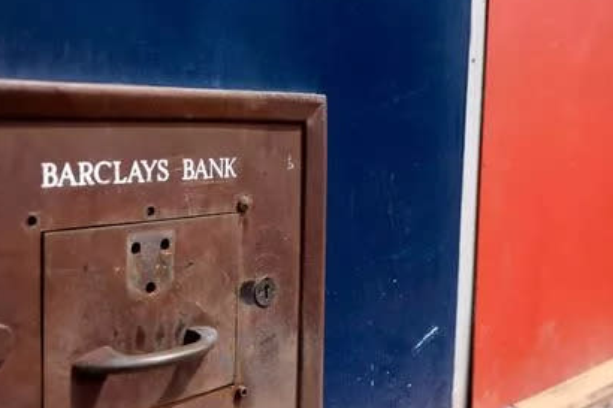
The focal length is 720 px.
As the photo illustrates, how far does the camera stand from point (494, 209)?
132 centimetres

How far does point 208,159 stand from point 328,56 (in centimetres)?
27

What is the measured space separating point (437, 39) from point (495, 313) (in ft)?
1.73

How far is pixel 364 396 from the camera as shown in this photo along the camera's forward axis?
113 centimetres

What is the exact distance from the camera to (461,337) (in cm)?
129

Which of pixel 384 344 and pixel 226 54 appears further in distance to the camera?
pixel 384 344

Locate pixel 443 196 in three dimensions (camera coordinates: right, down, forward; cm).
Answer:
(23, -1, 121)

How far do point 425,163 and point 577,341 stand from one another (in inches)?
27.0

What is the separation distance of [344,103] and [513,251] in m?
0.53

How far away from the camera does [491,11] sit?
1.24 meters

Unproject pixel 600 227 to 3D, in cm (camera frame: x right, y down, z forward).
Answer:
(66, 5, 163)

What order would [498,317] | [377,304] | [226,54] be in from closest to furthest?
[226,54] → [377,304] → [498,317]

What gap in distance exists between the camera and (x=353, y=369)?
111cm

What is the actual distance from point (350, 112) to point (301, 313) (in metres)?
0.30

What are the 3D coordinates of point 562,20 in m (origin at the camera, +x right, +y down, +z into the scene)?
(0.51, -0.37, 1.42)

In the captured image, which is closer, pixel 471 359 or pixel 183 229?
pixel 183 229

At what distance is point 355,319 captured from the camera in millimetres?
1102

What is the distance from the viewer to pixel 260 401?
0.94m

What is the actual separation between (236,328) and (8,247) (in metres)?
0.31

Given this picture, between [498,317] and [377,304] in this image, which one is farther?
[498,317]

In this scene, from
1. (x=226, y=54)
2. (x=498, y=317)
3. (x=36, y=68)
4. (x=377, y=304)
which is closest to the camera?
(x=36, y=68)

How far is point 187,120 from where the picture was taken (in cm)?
82

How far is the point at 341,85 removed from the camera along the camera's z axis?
1031 mm
